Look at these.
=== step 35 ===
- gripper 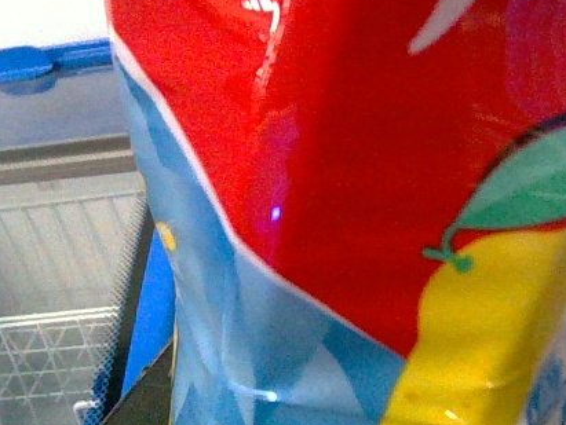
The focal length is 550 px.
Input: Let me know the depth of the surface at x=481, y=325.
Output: 6.1 centimetres
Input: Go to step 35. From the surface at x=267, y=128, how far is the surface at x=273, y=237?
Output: 1.1 centimetres
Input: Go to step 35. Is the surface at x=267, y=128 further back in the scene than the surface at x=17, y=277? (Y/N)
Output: N
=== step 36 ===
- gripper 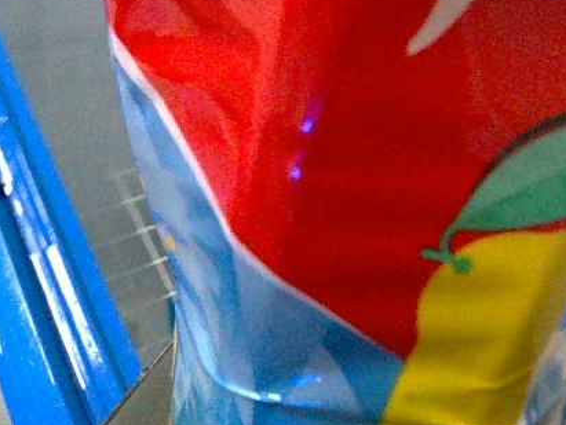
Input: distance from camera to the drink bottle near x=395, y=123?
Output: 5.5 centimetres
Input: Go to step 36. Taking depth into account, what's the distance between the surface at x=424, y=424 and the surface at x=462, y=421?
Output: 0.5 centimetres
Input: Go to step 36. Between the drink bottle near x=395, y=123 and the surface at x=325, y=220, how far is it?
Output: 1.2 centimetres
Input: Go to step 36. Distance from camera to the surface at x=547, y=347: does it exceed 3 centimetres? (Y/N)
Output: Y
